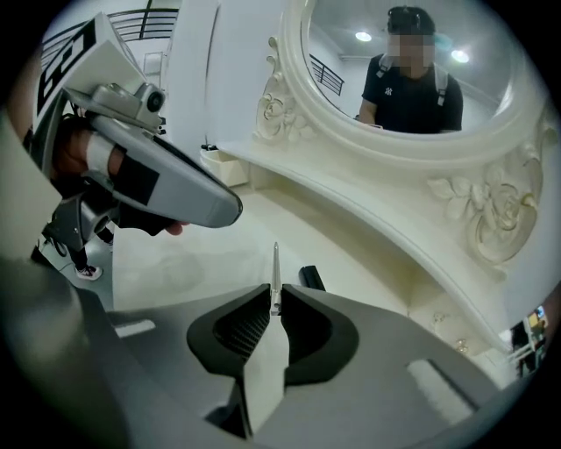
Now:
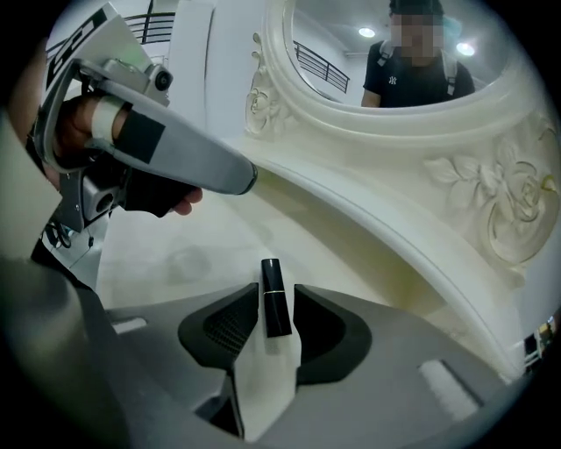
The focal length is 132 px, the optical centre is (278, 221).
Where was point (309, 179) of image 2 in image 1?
[337, 192]
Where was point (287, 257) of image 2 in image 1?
[312, 258]
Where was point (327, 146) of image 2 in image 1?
[341, 158]
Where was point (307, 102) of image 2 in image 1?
[325, 116]
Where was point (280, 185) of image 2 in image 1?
[292, 190]
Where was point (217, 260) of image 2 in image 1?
[250, 263]
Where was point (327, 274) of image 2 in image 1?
[346, 272]
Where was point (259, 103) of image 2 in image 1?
[274, 109]
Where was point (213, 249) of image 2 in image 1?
[243, 253]
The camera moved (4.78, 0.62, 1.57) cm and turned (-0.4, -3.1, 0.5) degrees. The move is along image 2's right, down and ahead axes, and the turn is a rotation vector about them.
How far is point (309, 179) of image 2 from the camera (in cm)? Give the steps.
Match in image 1: (337, 192)
Lens distortion: small
Without the rotation = (337, 192) rotated by (0.4, 3.1, -0.5) degrees = (346, 190)
Parallax in x = 346 - 309 = 37 px
Pixels from centre = 346 - 278 = 68 px
Depth = (focal length * move right - pixels from centre * move ahead) / parallax = (132 * 4.78 - 68 * 1.57) / 37 = (630.96 - 106.76) / 37 = 524.2 / 37 = 14.2 cm
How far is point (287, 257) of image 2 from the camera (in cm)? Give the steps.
Match in image 1: (312, 258)
Lens distortion: small
Without the rotation = (312, 258) rotated by (0.4, 3.1, -0.5) degrees = (320, 257)
Parallax in x = 320 - 287 = 33 px
Pixels from centre = 320 - 278 = 42 px
Depth = (focal length * move right - pixels from centre * move ahead) / parallax = (132 * 4.78 - 42 * 1.57) / 33 = (630.96 - 65.94) / 33 = 565.02 / 33 = 17.1 cm
